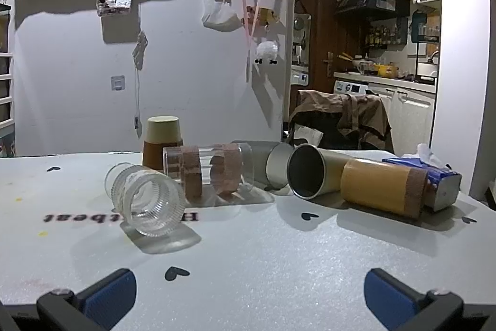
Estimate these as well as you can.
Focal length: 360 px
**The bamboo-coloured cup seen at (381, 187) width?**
Approximately 0.066m.

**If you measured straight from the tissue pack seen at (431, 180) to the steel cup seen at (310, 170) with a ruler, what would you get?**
Approximately 0.187m.

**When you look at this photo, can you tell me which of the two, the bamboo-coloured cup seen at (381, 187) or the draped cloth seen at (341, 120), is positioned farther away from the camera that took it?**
The draped cloth.

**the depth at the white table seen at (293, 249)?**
Approximately 0.390m.

